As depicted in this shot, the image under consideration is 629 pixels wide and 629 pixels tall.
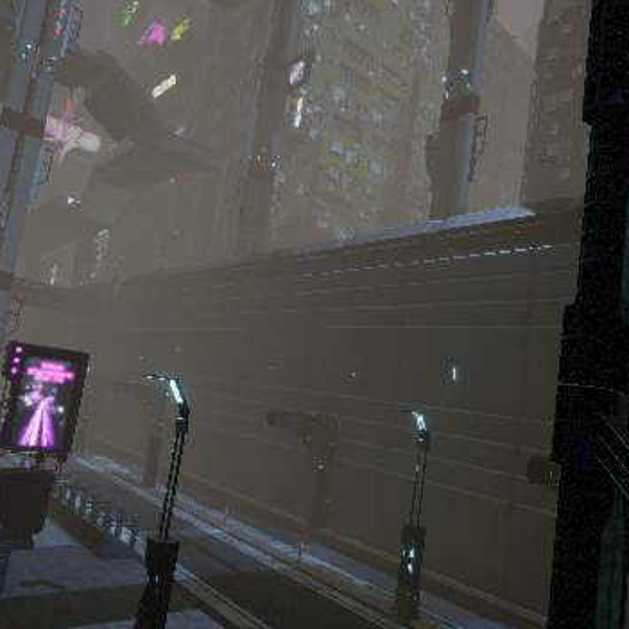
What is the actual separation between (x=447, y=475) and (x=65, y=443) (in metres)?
13.1

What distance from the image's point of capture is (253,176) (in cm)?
4321

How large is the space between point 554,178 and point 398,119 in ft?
138

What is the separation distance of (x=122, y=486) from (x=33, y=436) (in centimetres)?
1200

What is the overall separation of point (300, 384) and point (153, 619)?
18.5m

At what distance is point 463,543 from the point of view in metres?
20.0

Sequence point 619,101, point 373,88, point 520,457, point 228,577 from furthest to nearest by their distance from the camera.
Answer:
1. point 373,88
2. point 520,457
3. point 228,577
4. point 619,101

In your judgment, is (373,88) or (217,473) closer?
(217,473)

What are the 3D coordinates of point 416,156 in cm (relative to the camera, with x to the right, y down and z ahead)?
(1255, -1905, 6960)

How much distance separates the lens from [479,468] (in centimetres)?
1988

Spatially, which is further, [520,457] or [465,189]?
[465,189]

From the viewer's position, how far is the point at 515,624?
16.1m

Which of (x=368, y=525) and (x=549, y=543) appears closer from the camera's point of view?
(x=549, y=543)

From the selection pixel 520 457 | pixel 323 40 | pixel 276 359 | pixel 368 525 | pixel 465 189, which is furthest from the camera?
pixel 323 40

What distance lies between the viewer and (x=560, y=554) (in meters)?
4.34

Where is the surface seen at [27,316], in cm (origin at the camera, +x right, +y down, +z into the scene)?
(-3646, 35, 7514)

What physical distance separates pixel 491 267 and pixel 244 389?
655 inches

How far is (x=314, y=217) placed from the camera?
60.8 m

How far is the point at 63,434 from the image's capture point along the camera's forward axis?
18.3m

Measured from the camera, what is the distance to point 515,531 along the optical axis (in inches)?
730

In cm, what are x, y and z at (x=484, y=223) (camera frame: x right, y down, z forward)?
(679, -359, 2252)

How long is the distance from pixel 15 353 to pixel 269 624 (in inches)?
420

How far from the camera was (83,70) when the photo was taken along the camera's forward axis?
48.2 metres
